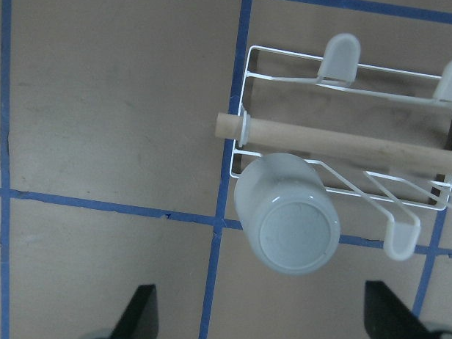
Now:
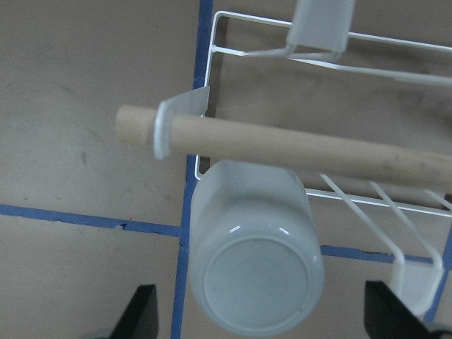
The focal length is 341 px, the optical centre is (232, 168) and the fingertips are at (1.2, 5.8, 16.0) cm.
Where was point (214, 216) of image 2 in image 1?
[264, 191]
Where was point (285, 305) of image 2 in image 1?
[314, 250]
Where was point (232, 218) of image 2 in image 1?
[278, 190]
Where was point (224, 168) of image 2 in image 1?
[265, 161]
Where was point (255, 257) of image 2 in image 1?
[294, 216]
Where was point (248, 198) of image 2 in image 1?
[287, 178]
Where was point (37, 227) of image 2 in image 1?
[96, 216]
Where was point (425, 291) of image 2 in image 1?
[409, 241]
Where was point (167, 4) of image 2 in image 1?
[212, 39]
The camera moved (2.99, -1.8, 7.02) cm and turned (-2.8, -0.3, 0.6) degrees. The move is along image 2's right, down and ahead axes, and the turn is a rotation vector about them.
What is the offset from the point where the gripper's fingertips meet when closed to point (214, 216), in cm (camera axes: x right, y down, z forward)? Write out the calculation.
Same point in image 1: (264, 191)
Lens distortion: small
With the camera's turn undone = (264, 191) rotated by (2.8, 0.3, -0.6) degrees = (266, 174)
Shift in x = 266 - 214 = 52 px
Pixels from centre = 266 - 232 = 34 px
Depth = (focal length * move right - pixels from centre * move ahead) / shift = (341 * 2.99 - 34 * 7.02) / 52 = (1019.59 - 238.68) / 52 = 780.91 / 52 = 15.0 cm
Right of the camera = (x - centre x) * depth / focal length = (214 - 232) * 15.0 / 341 = -0.8 cm
Down from the camera = (y - centre y) * depth / focal length = (216 - 168) * 15.0 / 341 = 2.1 cm
From the fingertips = (right, down, depth) - fingertips = (-0.8, 2.1, 15.0) - (1.2, 5.8, 16.0) = (-2.0, -3.7, -1.0) cm
Between the fingers? no
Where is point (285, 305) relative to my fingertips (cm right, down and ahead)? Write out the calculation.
Same point in image 1: (314, 250)
Lens distortion: small
With the camera's turn undone = (314, 250) rotated by (2.8, 0.3, -0.6) degrees = (316, 232)
Shift in y = 232 - 305 = -73 px
Pixels from centre = 232 - 168 = 64 px
Depth = (focal length * move down - pixels from centre * move ahead) / shift = (341 * (-1.8) - 64 * 7.02) / (-73) = (-613.8 - 449.28) / (-73) = -1063.08 / (-73) = 14.6 cm
Right of the camera = (x - centre x) * depth / focal length = (285 - 232) * 14.6 / 341 = 2.3 cm
Down from the camera = (y - centre y) * depth / focal length = (305 - 168) * 14.6 / 341 = 5.9 cm
From the fingertips = (right, down, depth) - fingertips = (2.3, 5.9, 14.6) - (1.2, 5.8, 16.0) = (1.1, 0.1, -1.4) cm
Between the fingers? yes
